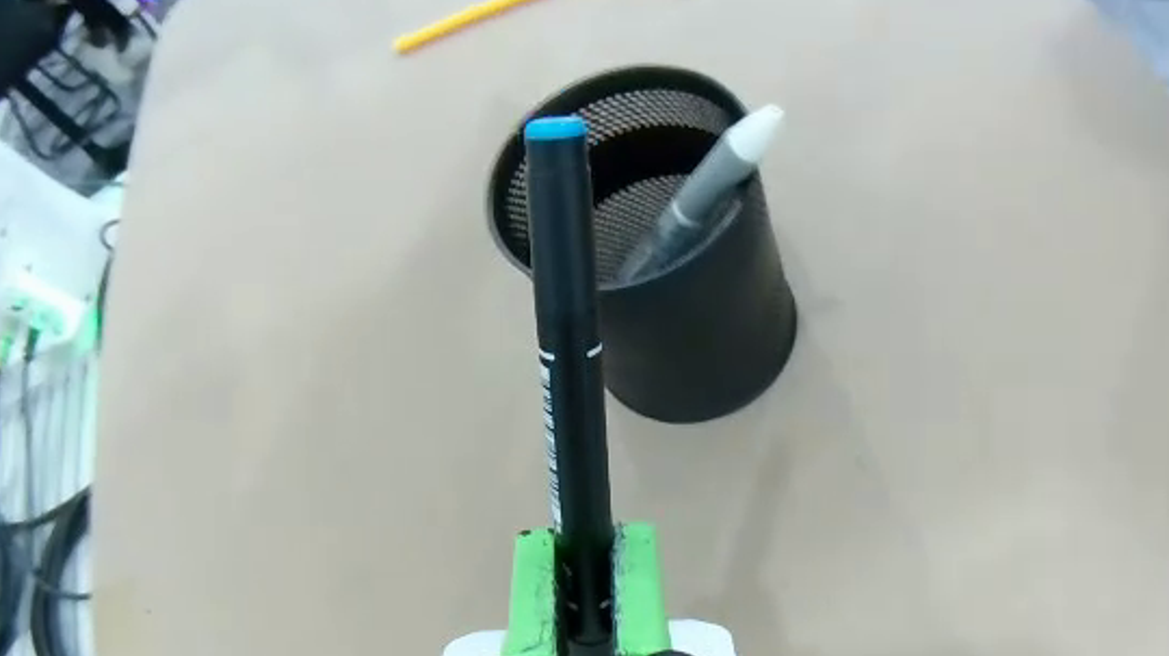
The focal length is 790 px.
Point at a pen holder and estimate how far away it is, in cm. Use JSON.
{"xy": [700, 332], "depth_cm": 23.3}
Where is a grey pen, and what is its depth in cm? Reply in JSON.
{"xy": [734, 159], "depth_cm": 18.9}
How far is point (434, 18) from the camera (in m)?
0.437
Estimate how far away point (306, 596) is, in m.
0.312
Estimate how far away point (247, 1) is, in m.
0.545
